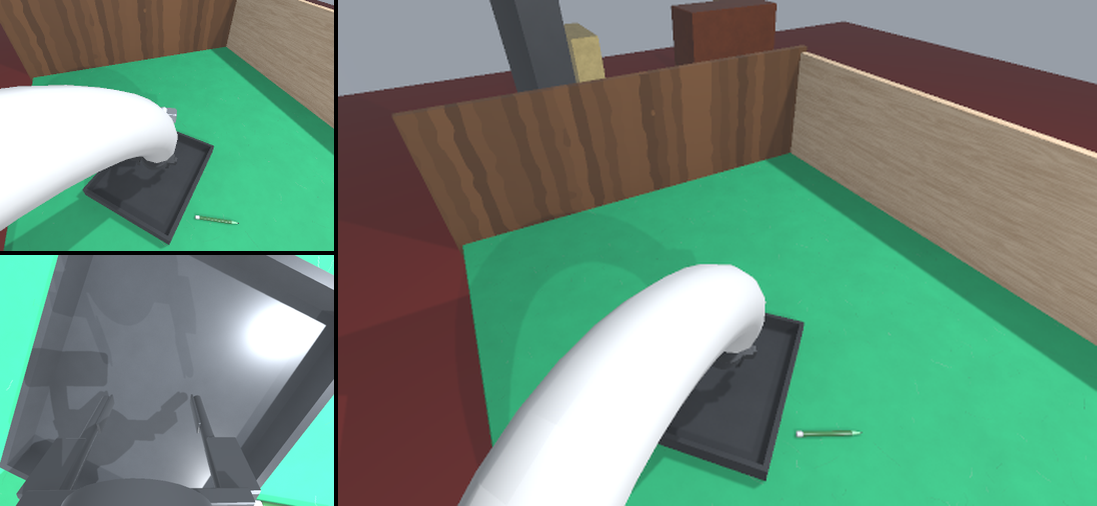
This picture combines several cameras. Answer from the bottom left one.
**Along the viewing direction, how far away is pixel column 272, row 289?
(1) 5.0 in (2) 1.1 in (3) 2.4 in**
(1)

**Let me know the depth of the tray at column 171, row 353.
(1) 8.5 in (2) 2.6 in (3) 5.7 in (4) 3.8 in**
(3)

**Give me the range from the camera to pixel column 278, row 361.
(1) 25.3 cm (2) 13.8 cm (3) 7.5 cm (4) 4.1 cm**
(2)

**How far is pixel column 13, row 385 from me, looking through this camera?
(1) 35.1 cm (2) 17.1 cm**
(2)

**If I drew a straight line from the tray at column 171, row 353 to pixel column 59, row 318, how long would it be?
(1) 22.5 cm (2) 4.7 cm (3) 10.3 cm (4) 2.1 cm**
(3)

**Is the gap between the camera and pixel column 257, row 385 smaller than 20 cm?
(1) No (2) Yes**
(2)

